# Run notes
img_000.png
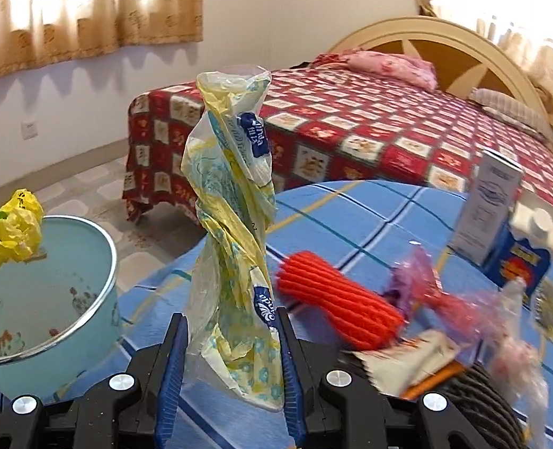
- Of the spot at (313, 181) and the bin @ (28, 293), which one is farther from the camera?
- The spot at (313, 181).
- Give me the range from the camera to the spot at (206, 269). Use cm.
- Around 12.9 cm.
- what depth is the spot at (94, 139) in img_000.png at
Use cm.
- Around 168.0 cm.
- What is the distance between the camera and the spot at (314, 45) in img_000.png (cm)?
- Around 252.2 cm.
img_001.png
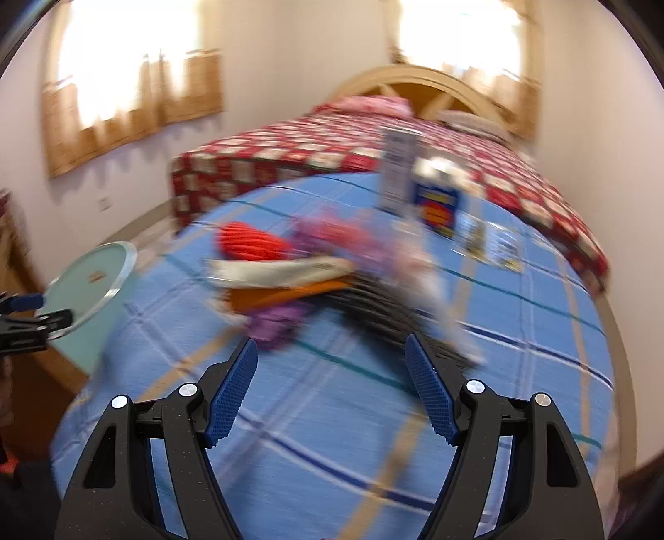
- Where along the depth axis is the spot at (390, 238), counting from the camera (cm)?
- Around 26.0 cm.
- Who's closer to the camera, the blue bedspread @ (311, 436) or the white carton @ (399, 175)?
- The blue bedspread.
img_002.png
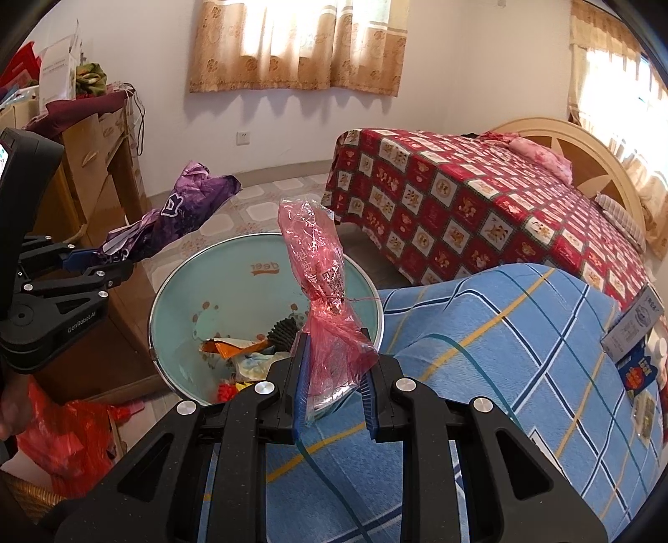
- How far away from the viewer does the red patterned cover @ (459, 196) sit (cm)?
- Around 62.9 cm.
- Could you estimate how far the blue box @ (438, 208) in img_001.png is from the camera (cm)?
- Around 32.5 cm.
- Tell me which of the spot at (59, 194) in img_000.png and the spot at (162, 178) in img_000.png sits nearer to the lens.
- The spot at (162, 178) in img_000.png.
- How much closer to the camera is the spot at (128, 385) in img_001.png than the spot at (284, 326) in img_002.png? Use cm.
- 23.7 cm.
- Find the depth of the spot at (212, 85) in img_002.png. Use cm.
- Around 100.4 cm.
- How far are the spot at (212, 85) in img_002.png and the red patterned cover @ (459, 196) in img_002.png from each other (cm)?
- Around 132.9 cm.
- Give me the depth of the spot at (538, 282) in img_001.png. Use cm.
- Around 24.7 cm.
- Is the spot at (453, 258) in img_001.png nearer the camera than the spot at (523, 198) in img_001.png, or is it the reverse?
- The spot at (453, 258) in img_001.png.
